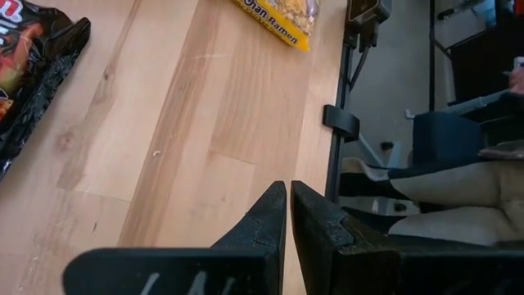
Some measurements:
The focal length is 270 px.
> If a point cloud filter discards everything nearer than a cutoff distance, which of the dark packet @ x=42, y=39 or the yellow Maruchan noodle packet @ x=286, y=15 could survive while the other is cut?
the yellow Maruchan noodle packet
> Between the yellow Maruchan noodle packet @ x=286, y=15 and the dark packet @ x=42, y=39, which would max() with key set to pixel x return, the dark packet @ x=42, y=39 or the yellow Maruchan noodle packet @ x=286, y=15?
the yellow Maruchan noodle packet
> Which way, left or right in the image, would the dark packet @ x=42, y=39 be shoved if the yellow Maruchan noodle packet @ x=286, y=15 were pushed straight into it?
left
